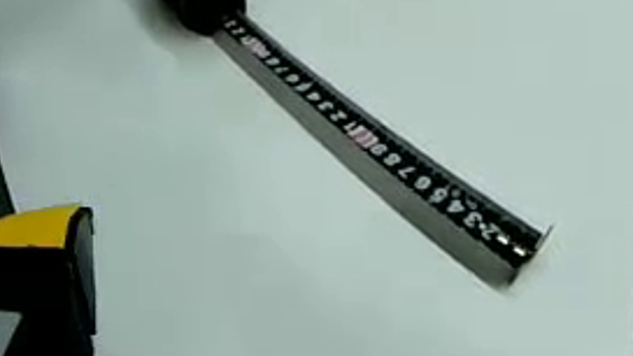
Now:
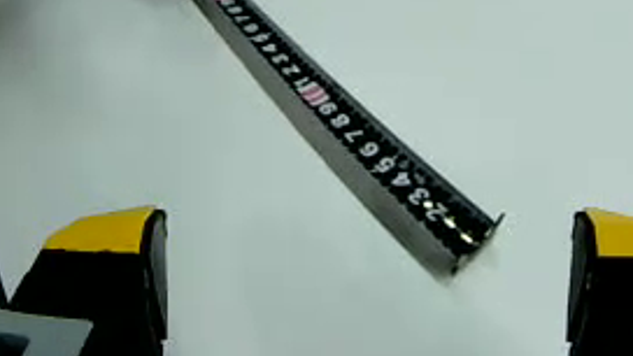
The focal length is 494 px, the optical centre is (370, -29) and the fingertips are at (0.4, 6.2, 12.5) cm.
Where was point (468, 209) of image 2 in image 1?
[518, 226]
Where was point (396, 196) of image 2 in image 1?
[454, 221]
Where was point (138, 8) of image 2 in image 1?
[171, 60]
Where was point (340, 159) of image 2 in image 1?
[398, 194]
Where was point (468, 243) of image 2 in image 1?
[521, 255]
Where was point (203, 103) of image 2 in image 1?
[254, 151]
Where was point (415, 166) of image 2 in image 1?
[466, 194]
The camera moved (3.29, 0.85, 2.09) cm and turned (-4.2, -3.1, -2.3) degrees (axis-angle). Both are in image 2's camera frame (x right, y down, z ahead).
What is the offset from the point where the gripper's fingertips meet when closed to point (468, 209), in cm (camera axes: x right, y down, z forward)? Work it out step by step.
Same point in image 1: (518, 226)
Lens distortion: too large to triangulate
Estimated depth ≈ 17.2 cm
Right of the camera ≈ 3.8 cm
Down from the camera ≈ 9.2 cm
From the fingertips = (right, down, depth) - fingertips = (3.8, 9.2, 17.2) - (0.4, 6.2, 12.5) = (3.4, 3.0, 4.7) cm
Between the fingers? no
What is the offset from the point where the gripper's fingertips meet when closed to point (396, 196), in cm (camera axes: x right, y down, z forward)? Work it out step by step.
Same point in image 1: (454, 221)
Lens distortion: too large to triangulate
Estimated depth ≈ 18.2 cm
Right of the camera ≈ 1.1 cm
Down from the camera ≈ 9.0 cm
From the fingertips = (right, down, depth) - fingertips = (1.1, 9.0, 18.2) - (0.4, 6.2, 12.5) = (0.7, 2.8, 5.7) cm
Between the fingers? no
